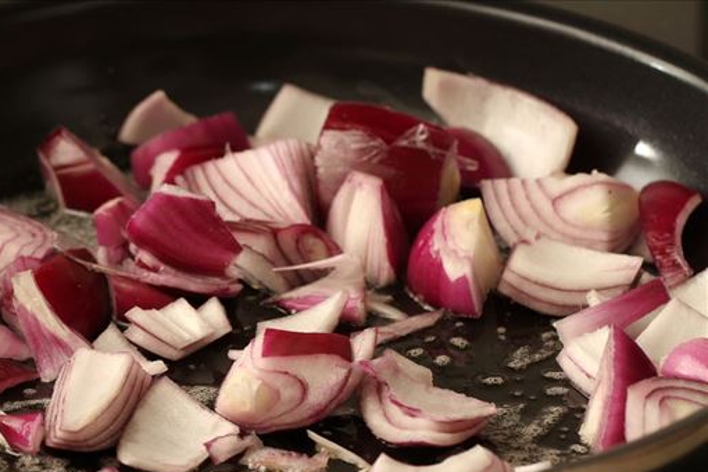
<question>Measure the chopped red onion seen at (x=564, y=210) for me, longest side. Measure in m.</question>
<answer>About 0.044m.</answer>
